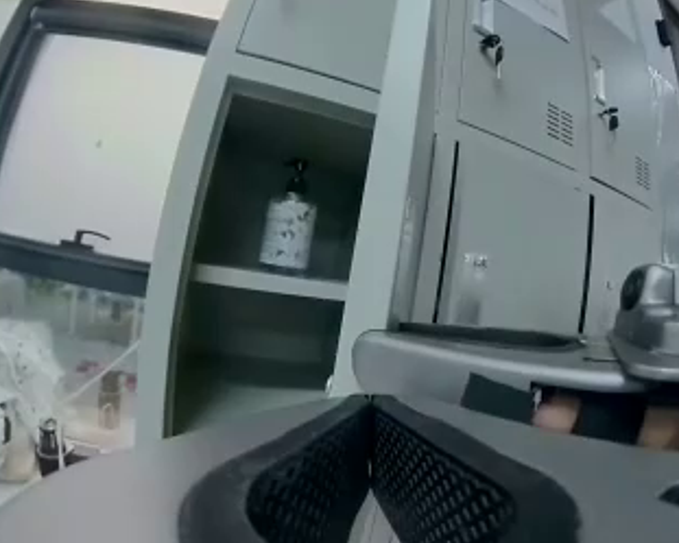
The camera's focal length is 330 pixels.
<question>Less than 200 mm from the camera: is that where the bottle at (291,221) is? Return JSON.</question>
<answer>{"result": false}</answer>
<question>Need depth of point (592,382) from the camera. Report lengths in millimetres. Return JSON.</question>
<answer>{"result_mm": 76}</answer>
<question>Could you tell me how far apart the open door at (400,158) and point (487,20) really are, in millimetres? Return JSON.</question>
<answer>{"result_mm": 470}</answer>
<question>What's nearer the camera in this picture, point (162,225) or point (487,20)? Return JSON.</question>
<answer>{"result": "point (162,225)"}</answer>
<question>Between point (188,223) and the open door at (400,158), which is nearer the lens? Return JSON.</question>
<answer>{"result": "open door at (400,158)"}</answer>
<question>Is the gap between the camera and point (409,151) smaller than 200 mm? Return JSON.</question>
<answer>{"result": true}</answer>
